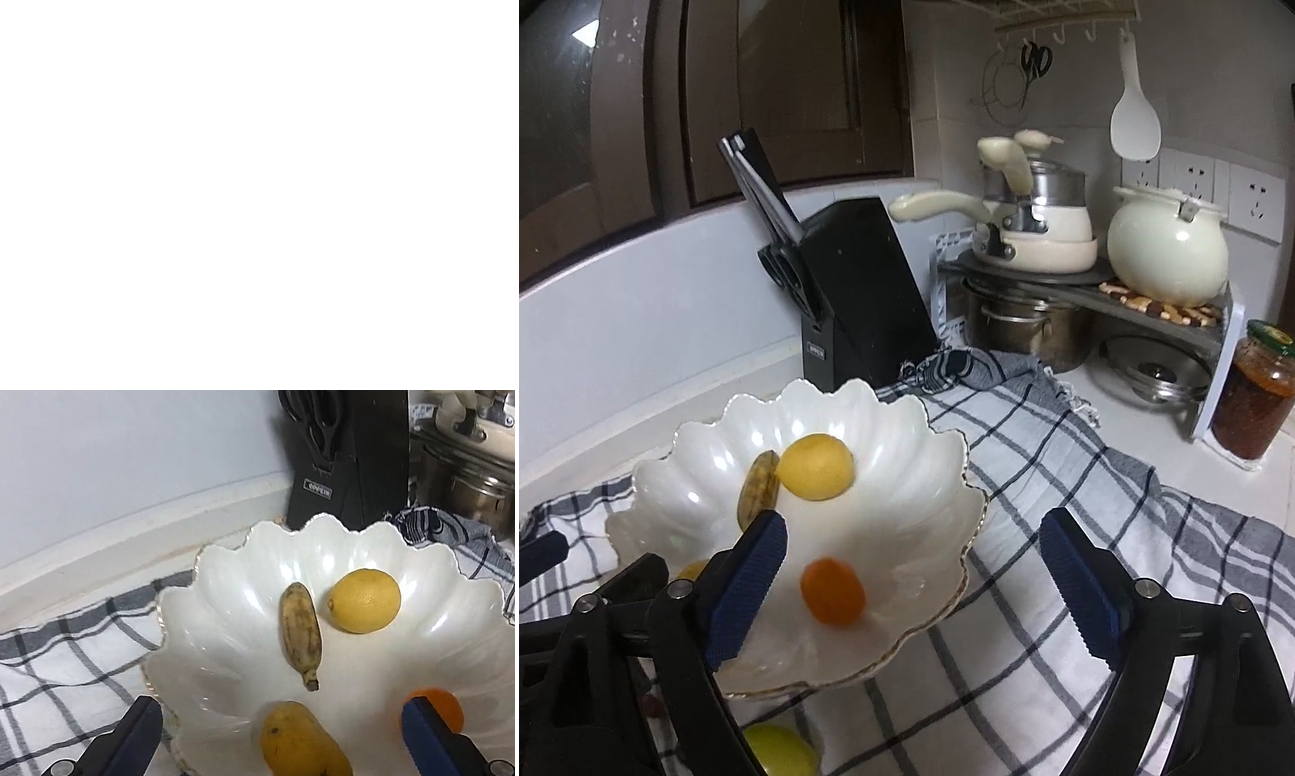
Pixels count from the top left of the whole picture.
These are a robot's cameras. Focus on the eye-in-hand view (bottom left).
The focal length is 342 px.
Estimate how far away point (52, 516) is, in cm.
27.9
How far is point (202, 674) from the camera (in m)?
0.23
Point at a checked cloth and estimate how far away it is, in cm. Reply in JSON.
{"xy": [25, 675], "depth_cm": 24.2}
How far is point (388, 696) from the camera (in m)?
0.25
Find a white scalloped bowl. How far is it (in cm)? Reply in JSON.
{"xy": [480, 586], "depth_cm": 27.1}
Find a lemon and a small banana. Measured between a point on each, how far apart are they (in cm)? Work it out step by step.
Lemon: pixel (365, 600), depth ≈ 27.3 cm
Small banana: pixel (301, 635), depth ≈ 26.3 cm
Difference across the image ≈ 5.9 cm
Depth difference = 27.3 - 26.3 = 1.0 cm
Total distance = √(difference across the image² + depth difference²) = √(5.9² + 1.0²) = 6.0 cm
